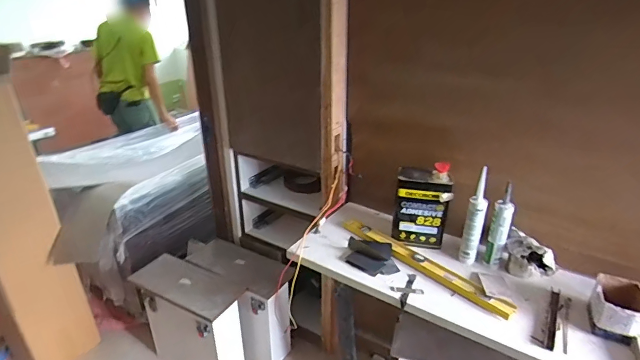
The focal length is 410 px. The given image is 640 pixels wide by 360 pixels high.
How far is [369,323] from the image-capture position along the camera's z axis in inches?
73.45

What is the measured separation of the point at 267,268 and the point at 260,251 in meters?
0.208

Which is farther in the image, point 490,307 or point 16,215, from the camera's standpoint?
point 16,215

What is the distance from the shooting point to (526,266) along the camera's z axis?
1.264 metres

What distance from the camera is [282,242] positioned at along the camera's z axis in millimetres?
1984

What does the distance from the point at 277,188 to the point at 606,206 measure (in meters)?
1.285

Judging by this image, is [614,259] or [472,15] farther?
[614,259]

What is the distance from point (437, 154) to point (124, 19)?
2.136 m

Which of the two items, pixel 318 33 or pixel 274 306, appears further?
pixel 274 306

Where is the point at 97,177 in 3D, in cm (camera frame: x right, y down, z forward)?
(-125.1, -1.6, 228.8)

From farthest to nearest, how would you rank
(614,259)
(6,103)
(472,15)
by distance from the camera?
(6,103) > (614,259) > (472,15)

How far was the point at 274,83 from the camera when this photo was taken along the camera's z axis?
156.4cm

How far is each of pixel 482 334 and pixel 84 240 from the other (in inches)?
72.95

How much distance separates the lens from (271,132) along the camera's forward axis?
1.671 metres

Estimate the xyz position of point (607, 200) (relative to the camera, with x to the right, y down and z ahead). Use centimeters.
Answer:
(81.8, 6.0, 115.7)

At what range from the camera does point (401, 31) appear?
133.2 cm

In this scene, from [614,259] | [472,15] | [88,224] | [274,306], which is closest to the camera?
[472,15]

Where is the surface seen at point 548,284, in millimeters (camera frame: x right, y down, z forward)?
(701, 319, 1244)

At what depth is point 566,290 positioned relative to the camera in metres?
1.224

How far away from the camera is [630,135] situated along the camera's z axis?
2.899 feet

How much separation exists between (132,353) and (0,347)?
2.359 feet

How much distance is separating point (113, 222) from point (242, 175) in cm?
59.3

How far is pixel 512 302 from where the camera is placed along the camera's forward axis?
45.01 inches
